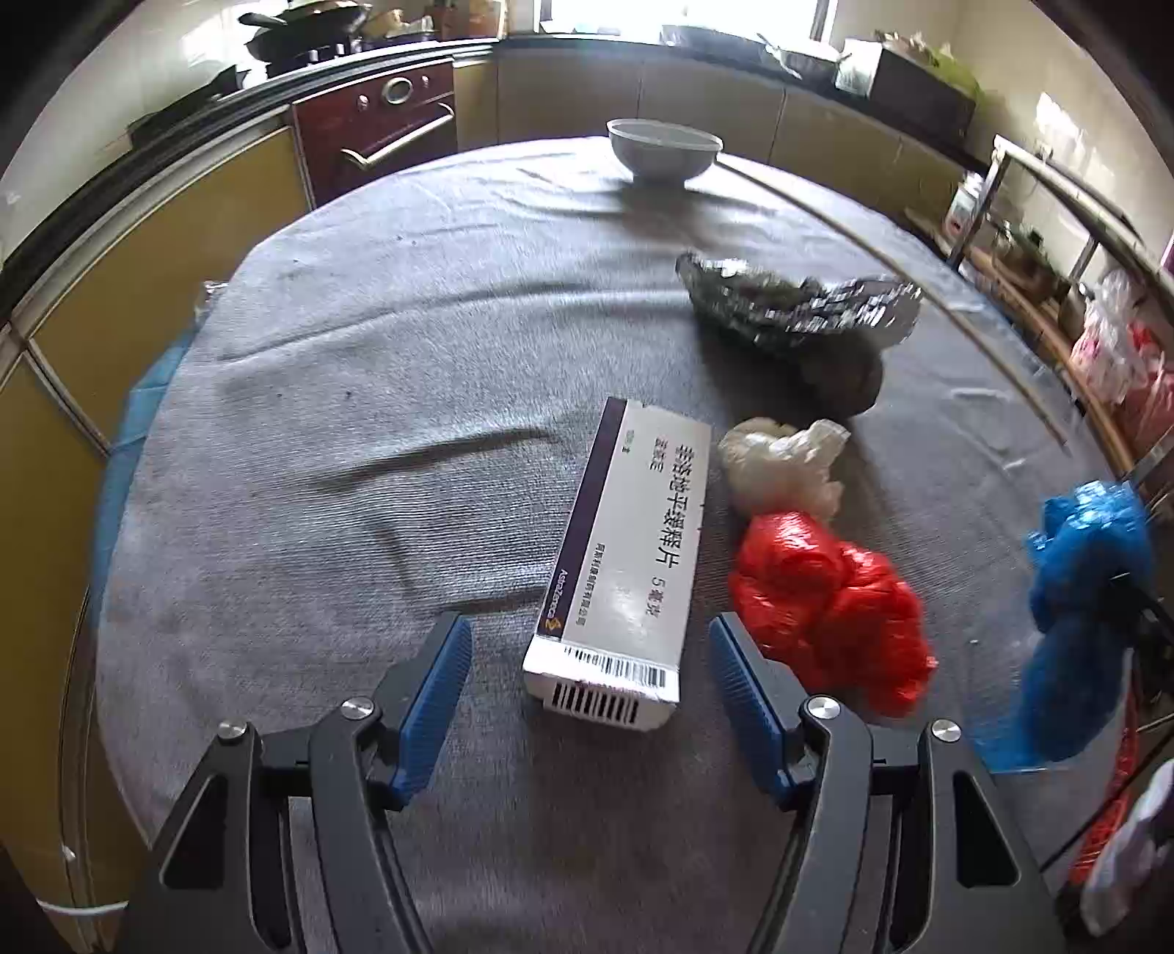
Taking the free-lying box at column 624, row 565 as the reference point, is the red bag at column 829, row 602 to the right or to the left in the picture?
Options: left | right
right
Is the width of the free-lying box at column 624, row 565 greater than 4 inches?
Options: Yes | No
No
